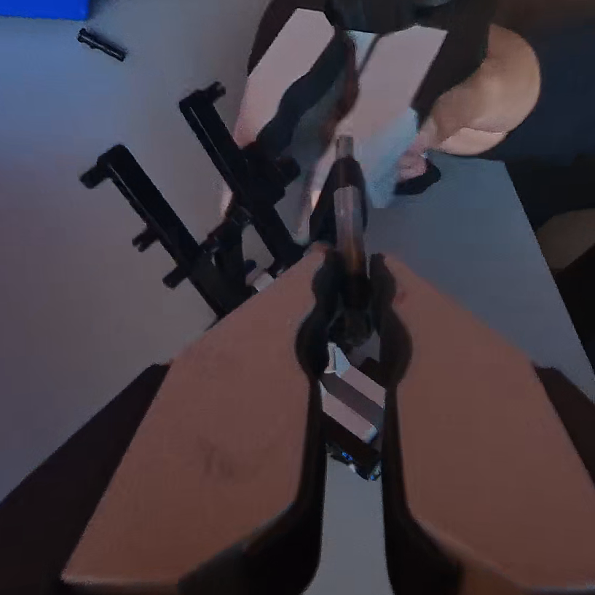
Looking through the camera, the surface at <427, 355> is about 9.6cm away.
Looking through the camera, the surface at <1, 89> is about 31.4cm away.
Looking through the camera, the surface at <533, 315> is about 34.2cm away.
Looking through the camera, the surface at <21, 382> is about 26.5cm away.
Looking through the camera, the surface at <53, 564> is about 6.9cm away.
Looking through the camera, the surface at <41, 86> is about 32.0cm away.
